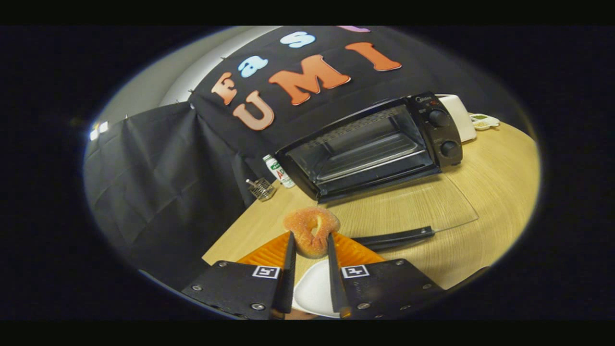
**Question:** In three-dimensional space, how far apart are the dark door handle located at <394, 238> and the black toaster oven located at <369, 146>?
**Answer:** Best guess: 29.0 cm.

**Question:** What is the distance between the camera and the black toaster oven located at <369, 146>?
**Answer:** The depth is 38.4 cm.

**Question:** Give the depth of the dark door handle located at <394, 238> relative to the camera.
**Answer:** That's 16.3 cm.

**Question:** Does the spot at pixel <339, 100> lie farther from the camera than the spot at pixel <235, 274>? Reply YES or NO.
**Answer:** YES.

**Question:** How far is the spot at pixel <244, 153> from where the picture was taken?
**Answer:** I'd estimate 116.2 cm.

